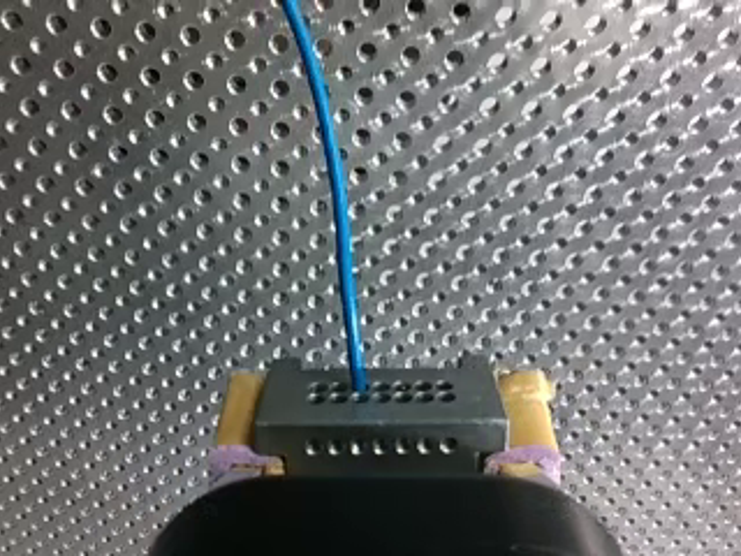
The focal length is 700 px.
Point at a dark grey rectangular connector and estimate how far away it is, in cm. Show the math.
Location: (417, 427)
Opposite edges: (258, 415), (503, 415)
Apparent size = 503 − 258 = 245 px
True size ≈ 4.0 cm
Depth = focal length × true size ÷ apparent size = 700 × 4.0 ÷ 245 = 11.4 cm
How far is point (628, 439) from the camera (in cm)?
45.4
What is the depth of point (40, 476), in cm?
48.7
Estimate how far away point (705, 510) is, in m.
0.491
